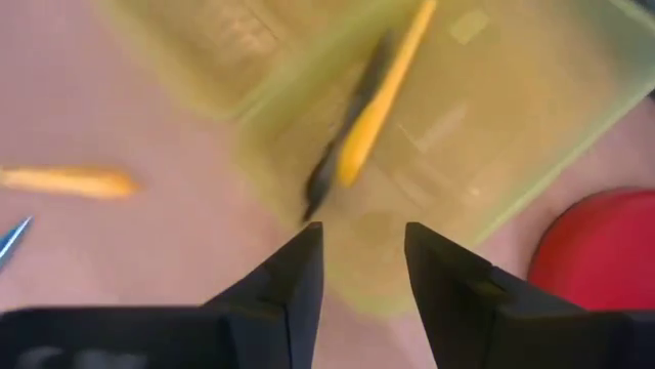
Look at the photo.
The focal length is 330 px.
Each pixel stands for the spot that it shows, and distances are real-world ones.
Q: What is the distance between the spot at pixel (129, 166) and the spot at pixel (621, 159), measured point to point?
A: Approximately 334 mm.
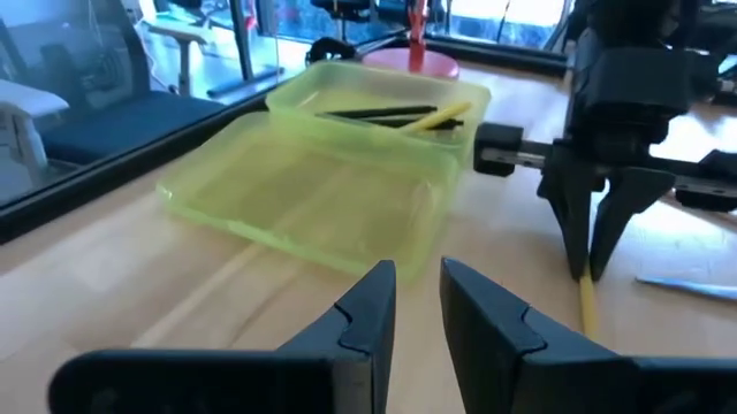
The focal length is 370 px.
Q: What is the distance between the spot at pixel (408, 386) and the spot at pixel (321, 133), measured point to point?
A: Approximately 249 mm.
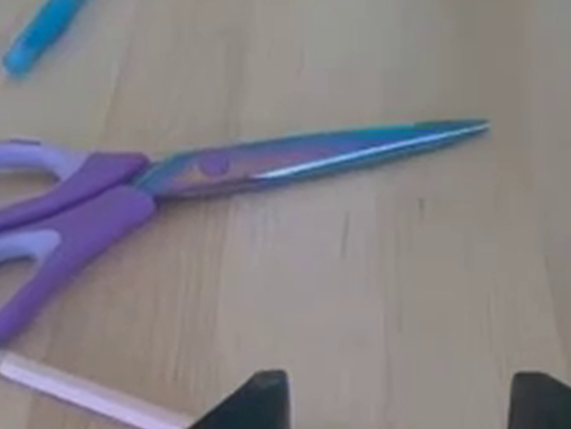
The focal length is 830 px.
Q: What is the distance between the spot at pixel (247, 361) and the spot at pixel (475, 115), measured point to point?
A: Approximately 119 mm.
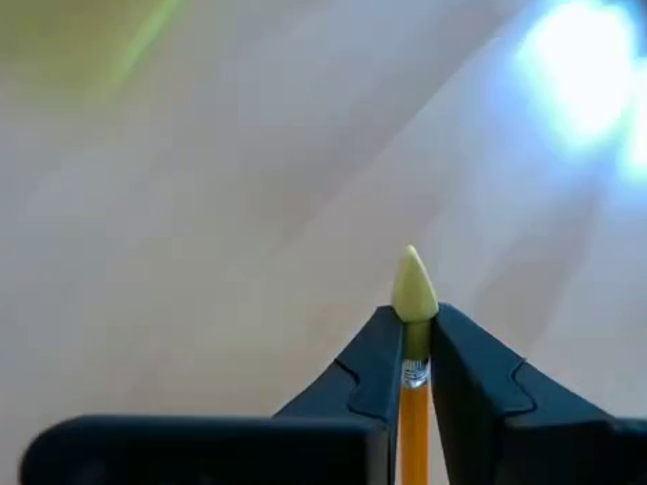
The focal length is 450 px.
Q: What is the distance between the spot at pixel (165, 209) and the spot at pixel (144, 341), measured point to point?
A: Approximately 59 mm.
